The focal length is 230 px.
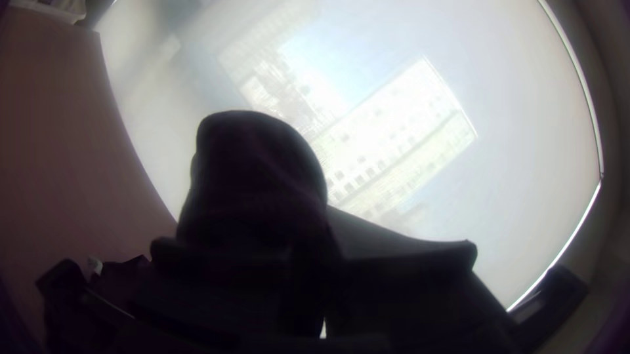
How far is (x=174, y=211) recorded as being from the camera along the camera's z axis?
375mm

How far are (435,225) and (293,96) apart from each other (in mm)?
448

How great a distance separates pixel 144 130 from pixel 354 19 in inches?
23.72

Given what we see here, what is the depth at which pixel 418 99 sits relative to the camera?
45.2 cm

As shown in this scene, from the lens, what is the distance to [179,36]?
47.2 centimetres

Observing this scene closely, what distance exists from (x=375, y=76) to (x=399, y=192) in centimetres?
26.0

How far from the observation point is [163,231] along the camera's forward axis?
1.016ft

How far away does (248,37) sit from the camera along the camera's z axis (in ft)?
1.535

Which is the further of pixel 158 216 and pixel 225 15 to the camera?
pixel 225 15

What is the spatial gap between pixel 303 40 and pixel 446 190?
0.475 m

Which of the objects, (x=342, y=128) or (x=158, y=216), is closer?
(x=158, y=216)

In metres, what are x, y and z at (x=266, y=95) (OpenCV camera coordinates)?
(-0.106, -0.120, 0.474)

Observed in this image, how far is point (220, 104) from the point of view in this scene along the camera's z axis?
477 millimetres

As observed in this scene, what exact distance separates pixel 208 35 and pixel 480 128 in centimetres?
71.3

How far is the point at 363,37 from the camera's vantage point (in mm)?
453

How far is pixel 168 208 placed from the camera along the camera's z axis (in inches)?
14.04

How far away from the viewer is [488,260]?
17.81 inches

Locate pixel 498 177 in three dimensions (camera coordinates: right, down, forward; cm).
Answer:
(47.4, 7.0, 44.0)

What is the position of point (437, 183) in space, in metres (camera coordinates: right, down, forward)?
(0.279, 0.076, 0.460)

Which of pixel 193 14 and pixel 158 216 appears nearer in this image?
pixel 158 216

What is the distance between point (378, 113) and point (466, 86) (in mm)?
240
